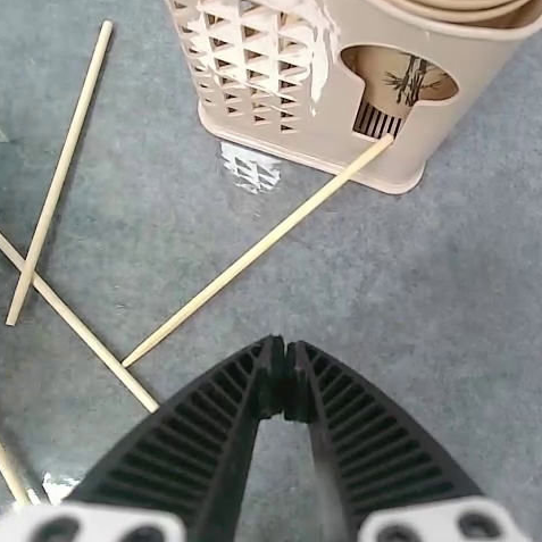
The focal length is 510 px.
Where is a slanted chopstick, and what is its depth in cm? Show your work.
Position in the image: (259, 252)
Opposite edges: (123, 365), (391, 136)
Span in the image = sqrt((391 - 123)^2 + (365 - 136)^2) = 353 px
True span: about 19.1 cm
Depth = focal length * true span / span in the image = 510 * 19.1 / 353 = 27.6 cm
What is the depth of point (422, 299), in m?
0.309
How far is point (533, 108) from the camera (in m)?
0.339
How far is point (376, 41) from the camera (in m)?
0.185
